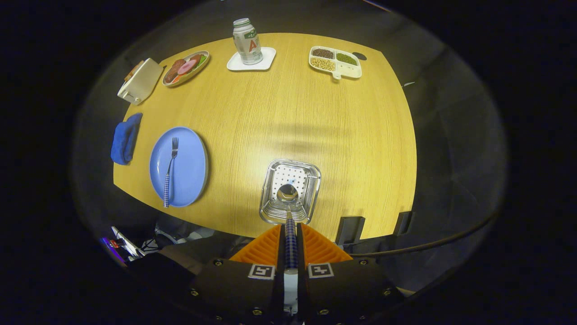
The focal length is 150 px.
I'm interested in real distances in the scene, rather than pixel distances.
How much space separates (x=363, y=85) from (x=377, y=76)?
99 mm

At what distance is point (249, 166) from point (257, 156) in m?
0.03

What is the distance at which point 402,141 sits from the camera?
0.996ft

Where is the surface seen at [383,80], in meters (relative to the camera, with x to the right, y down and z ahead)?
(0.288, -0.320, 0.316)

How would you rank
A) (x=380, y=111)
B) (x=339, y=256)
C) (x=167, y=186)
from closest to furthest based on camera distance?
1. (x=339, y=256)
2. (x=167, y=186)
3. (x=380, y=111)

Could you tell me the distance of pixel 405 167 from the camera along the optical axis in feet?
0.98

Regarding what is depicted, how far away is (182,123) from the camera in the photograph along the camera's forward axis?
0.30 metres

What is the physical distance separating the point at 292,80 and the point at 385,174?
0.35m

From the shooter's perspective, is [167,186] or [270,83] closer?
[167,186]

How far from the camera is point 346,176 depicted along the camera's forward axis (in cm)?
29.8

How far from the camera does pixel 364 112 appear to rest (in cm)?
30.7

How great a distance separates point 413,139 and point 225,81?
561mm

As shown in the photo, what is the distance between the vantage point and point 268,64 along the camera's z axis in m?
0.31

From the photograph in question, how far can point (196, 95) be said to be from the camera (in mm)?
309

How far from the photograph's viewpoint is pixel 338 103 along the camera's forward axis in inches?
12.11

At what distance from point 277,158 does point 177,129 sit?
271 millimetres

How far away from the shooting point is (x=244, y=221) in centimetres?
29.1

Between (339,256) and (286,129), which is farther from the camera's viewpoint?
(286,129)

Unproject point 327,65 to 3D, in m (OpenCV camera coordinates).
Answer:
(0.097, -0.325, 0.302)

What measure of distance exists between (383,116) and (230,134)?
1.243 ft

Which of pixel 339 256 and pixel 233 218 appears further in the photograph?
pixel 233 218

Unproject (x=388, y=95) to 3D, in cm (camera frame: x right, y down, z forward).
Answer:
(28.0, -24.4, 31.2)

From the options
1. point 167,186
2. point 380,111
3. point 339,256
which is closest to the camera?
point 339,256
